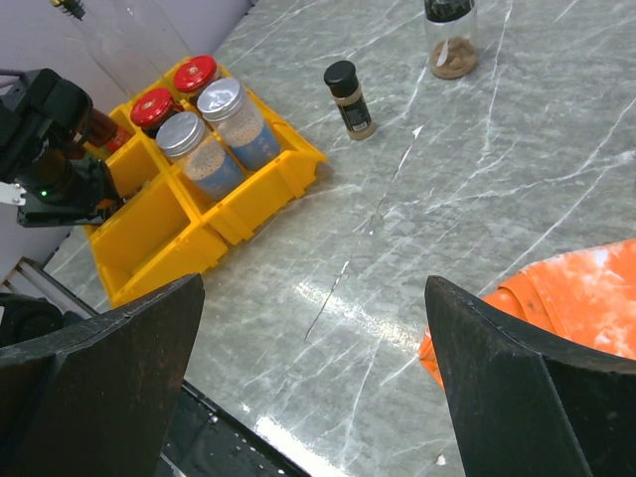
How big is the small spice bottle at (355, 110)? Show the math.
Physical size ~ 10.8 cm
Edge pixels: (334, 63), (368, 136)
Size in the image = sqrt((368 - 334)**2 + (136 - 63)**2) = 81 px
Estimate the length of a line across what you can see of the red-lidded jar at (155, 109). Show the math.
Physical size ~ 6.1 cm
Edge pixels: (138, 126), (171, 94)
Size in the image = sqrt((171 - 138)**2 + (126 - 94)**2) = 46 px
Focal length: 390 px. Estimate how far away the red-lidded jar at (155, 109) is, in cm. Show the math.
Distance from the camera = focal length * physical size / size in the image = 390 * 6.1 / 46 = 51.7 cm
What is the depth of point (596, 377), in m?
0.054
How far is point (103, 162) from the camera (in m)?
0.542
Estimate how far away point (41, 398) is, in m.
0.067
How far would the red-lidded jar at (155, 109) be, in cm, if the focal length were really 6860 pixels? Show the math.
Distance from the camera = focal length * physical size / size in the image = 6860 * 6.1 / 46 = 909.7 cm
